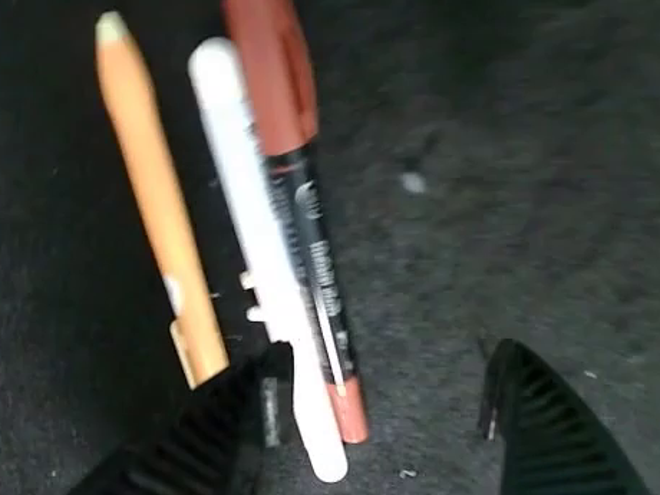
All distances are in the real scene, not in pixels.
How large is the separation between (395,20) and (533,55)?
3.9 centimetres

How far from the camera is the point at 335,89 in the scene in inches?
7.28

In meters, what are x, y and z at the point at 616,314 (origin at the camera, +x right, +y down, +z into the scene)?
(0.092, 0.022, 0.206)

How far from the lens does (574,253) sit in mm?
200

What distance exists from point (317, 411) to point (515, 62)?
12.6 cm

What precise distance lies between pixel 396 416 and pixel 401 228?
0.225 feet

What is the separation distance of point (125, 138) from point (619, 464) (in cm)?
15.0

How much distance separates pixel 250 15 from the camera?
16.8cm

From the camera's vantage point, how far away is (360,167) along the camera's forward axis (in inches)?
7.55

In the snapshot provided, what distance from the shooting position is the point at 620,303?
0.205 m

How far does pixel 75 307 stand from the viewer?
0.688 feet

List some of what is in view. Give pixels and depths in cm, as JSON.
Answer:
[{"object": "yellow pen", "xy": [154, 200], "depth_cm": 19.1}, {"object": "white pen", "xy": [248, 227], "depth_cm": 19.4}, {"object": "marker", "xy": [291, 141], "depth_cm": 18.2}]

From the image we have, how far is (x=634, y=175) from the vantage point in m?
0.191

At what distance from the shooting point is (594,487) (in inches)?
3.50

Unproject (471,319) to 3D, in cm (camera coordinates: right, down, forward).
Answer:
(4.6, 2.3, 20.8)
